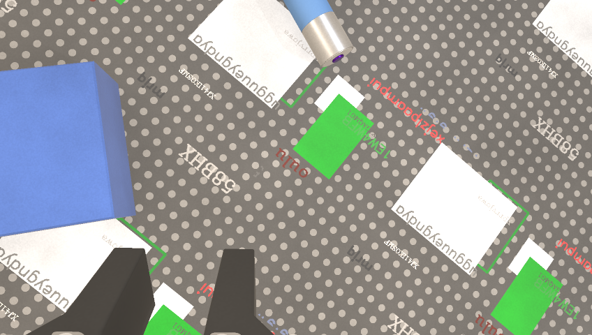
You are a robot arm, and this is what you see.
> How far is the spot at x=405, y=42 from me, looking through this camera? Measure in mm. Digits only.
243
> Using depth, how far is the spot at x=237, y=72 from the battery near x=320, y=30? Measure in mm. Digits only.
52
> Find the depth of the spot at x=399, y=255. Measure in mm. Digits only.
231
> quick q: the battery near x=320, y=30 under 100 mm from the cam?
No.
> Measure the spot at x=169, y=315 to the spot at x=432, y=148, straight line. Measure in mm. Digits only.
176
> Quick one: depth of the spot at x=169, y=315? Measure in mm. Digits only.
212
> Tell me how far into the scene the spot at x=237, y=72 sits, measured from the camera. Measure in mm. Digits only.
228
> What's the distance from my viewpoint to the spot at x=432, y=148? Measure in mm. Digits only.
239
